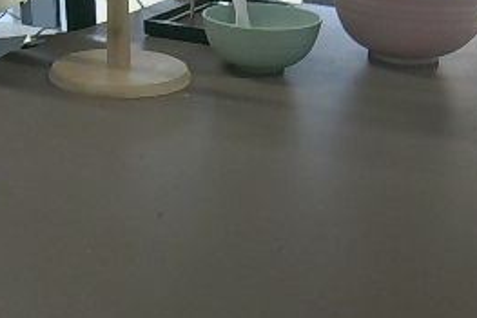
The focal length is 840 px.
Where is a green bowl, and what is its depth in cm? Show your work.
Location: (278, 39)
Edge pixels: (209, 38), (316, 38)
Apparent size = 316 - 209 = 107 px
Physical size ≈ 11.7 cm
Distance from the camera = focal length * physical size / apparent size = 840 * 11.7 / 107 = 91.9 cm
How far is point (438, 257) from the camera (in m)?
0.56
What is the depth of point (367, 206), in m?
0.63
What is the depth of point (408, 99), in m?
0.87
